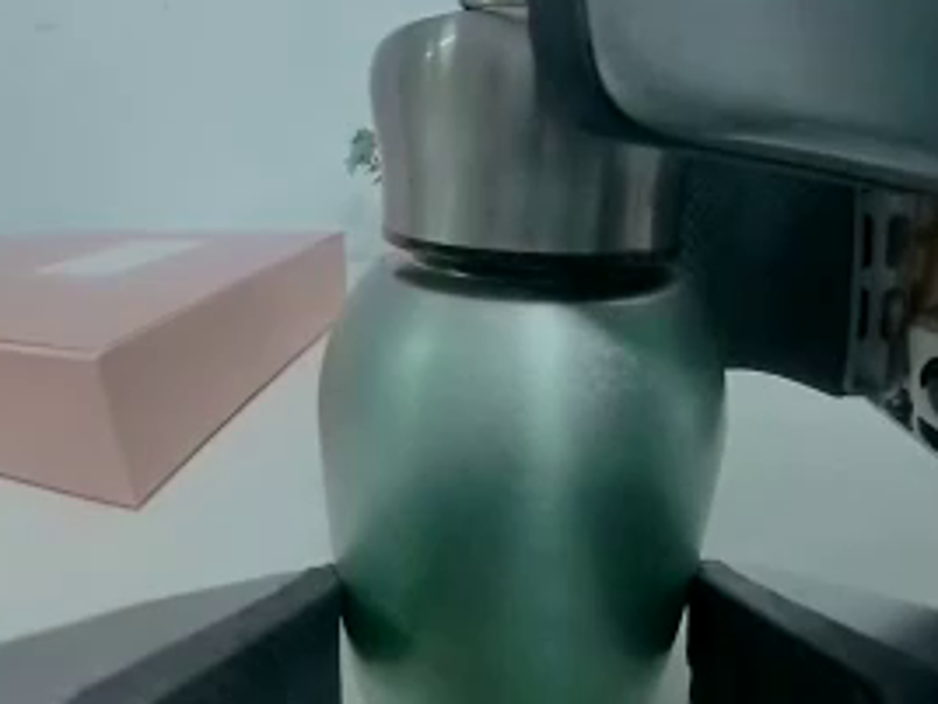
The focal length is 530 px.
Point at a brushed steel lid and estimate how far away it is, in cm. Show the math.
Position in the image: (481, 162)
Opposite edges: (519, 264), (525, 22)
Span in pixels = √((525 − 519)² + (264 − 22)²) = 242 px
Actual span ≈ 2.8 cm
Distance = focal length × actual span ÷ span in pixels = 530 × 2.8 ÷ 242 = 6.1 cm
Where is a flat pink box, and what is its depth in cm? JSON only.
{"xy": [61, 344], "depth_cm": 14.1}
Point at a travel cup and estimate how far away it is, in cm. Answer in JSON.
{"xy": [519, 513], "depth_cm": 6.2}
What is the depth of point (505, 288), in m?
0.063
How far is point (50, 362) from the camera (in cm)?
13.9
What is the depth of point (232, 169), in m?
0.524
